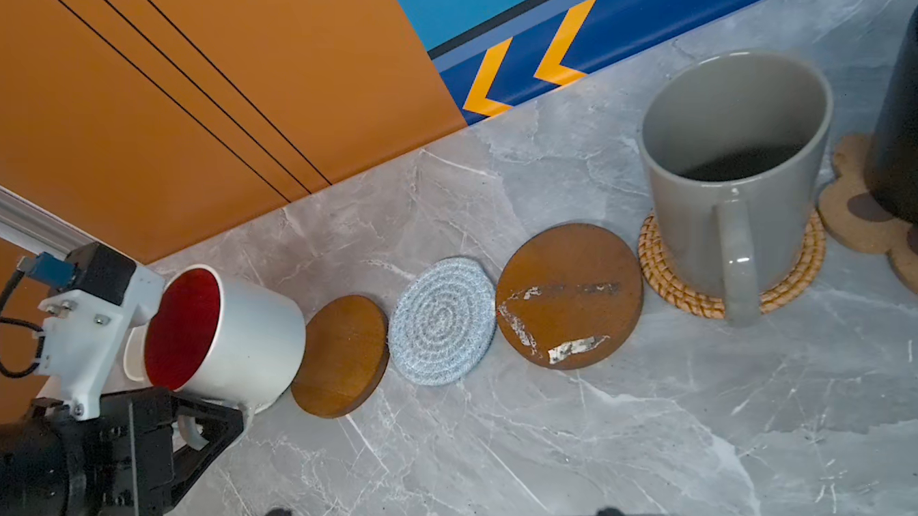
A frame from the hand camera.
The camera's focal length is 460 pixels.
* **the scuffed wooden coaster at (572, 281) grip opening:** 4.3 in
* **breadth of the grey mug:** 3.2 in
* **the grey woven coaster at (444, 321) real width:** 4.1 in
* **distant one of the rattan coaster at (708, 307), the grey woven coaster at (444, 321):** The grey woven coaster
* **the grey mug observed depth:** 10.0 in
